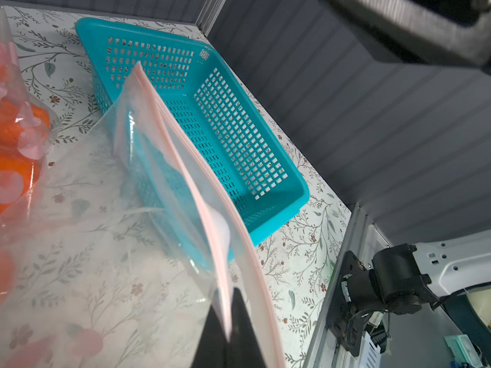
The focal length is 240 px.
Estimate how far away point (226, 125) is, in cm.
48.1
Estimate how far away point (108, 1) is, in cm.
54.7
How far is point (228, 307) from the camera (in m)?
0.080
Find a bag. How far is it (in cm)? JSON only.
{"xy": [94, 275], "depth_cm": 26.9}
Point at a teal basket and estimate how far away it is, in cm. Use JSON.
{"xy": [201, 91], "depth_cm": 50.8}
